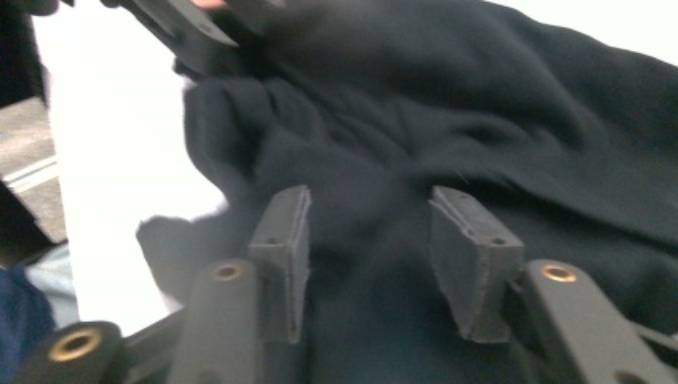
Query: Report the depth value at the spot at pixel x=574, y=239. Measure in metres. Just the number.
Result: 0.166
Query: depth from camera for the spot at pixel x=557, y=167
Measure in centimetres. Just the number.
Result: 18.2
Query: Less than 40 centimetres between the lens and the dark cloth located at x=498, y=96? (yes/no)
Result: yes
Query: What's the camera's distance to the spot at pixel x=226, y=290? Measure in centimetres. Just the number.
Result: 6.2
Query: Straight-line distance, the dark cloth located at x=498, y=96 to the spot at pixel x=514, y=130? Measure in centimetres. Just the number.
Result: 2.0
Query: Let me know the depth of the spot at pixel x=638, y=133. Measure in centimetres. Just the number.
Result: 18.7
